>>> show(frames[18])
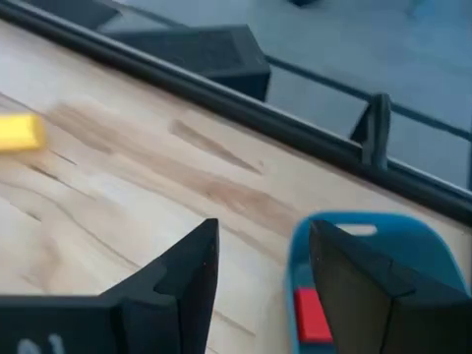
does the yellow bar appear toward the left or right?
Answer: left
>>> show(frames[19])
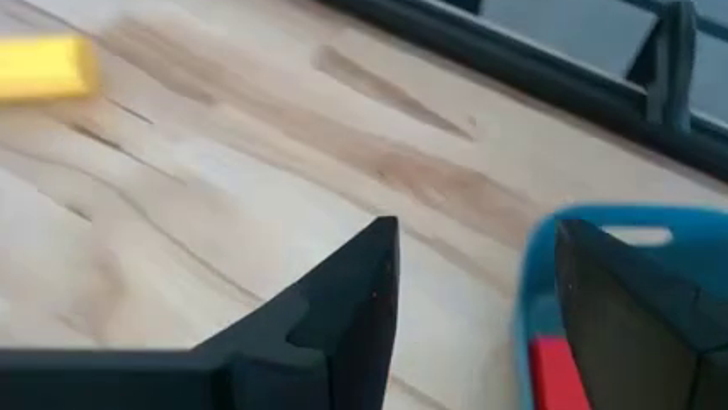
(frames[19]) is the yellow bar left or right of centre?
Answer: left
